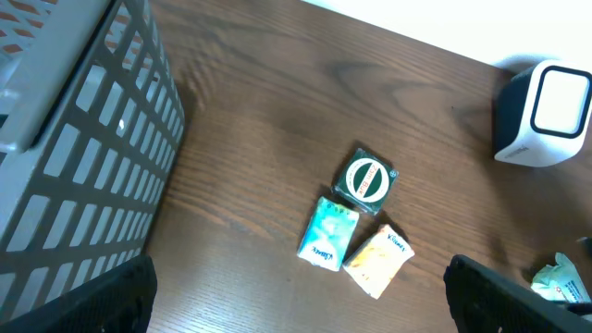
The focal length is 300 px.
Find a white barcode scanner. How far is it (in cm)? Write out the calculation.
Position in the image: (541, 116)
Opposite edges: (537, 167), (547, 60)
Size in the image = sqrt((547 - 537)^2 + (167 - 60)^2) = 107 px
True size ≈ 14.5 cm
Distance = focal length * true size / size in the image = 300 * 14.5 / 107 = 40.7 cm
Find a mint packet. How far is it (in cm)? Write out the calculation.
Position in the image: (334, 220)
Opposite edges: (316, 265), (340, 205)
Size in the image = sqrt((340 - 316)^2 + (265 - 205)^2) = 65 px
True size ≈ 7.4 cm
Distance = focal length * true size / size in the image = 300 * 7.4 / 65 = 34.2 cm
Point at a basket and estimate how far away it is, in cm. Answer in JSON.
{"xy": [93, 114], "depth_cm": 16.5}
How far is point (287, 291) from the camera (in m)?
0.36
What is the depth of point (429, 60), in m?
0.46
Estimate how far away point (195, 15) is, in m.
0.44
